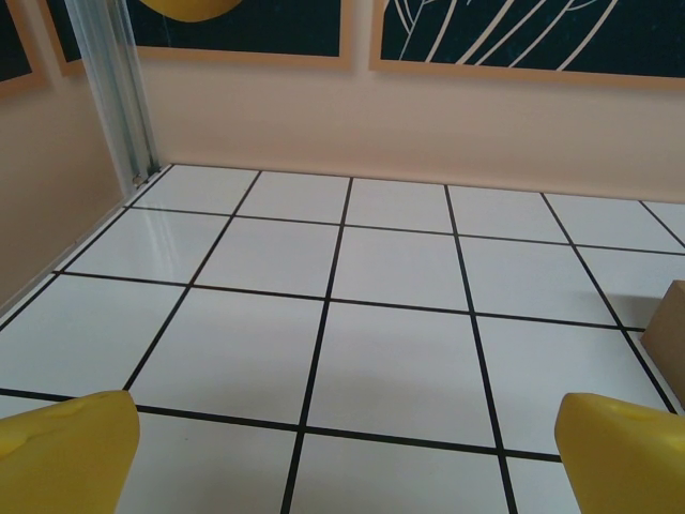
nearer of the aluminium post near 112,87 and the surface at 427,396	The surface at 427,396.
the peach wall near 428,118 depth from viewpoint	45.0 cm.
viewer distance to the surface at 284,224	37.4 cm.
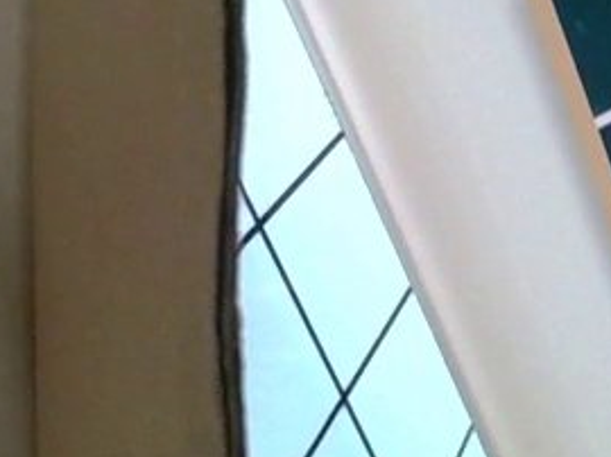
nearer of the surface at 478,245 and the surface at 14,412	The surface at 14,412.
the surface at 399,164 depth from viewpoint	52.0 cm.
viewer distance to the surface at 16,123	22.4 cm.
